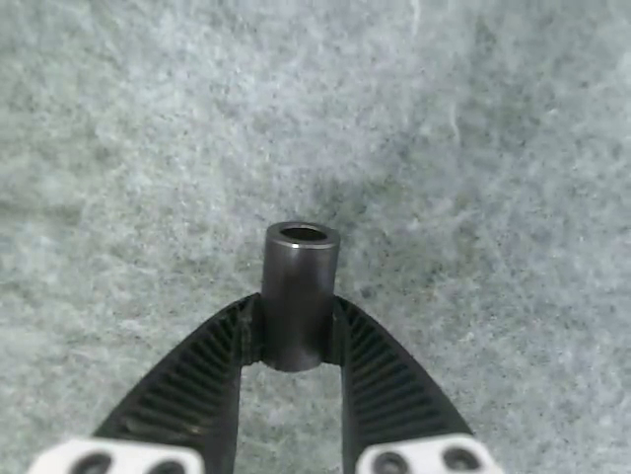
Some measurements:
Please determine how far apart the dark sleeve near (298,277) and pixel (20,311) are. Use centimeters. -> around 8.6 centimeters
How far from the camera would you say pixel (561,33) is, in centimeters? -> around 13.0 centimeters
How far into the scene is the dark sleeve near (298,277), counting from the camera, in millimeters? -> around 111 millimeters
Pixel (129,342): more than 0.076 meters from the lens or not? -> yes
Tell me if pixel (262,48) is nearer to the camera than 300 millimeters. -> yes
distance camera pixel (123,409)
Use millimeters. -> around 83 millimeters
